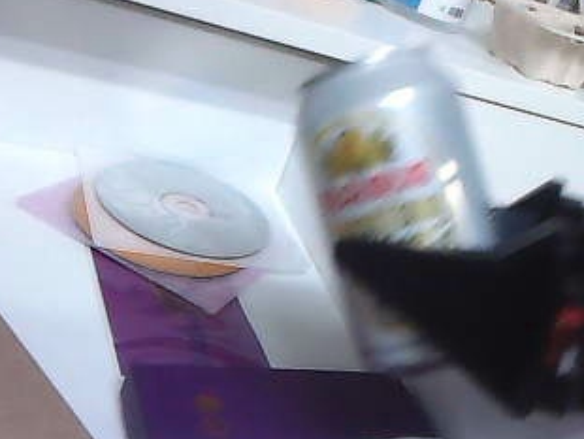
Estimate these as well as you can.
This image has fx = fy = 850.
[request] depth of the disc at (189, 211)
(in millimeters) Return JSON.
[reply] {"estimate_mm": 577}
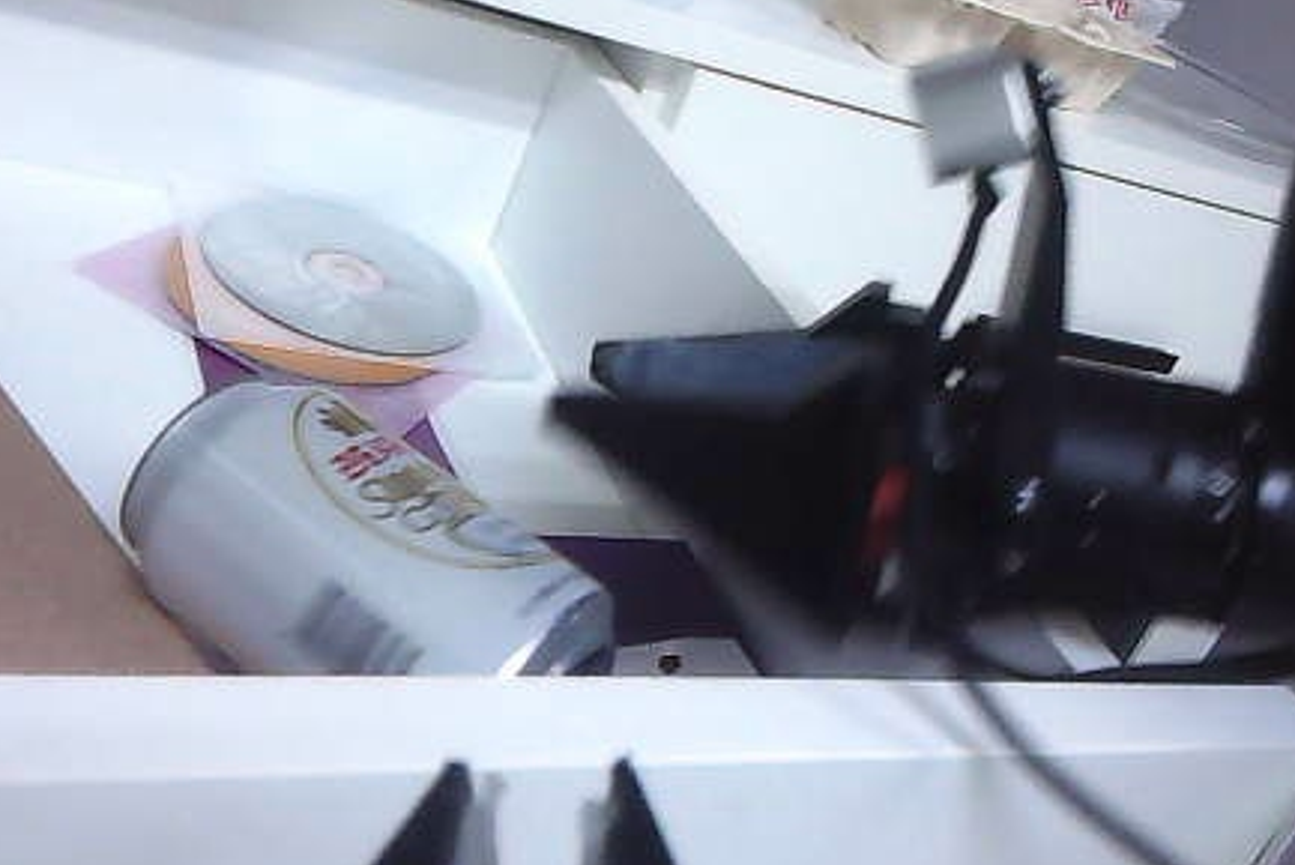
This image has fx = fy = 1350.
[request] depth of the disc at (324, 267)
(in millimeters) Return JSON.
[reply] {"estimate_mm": 572}
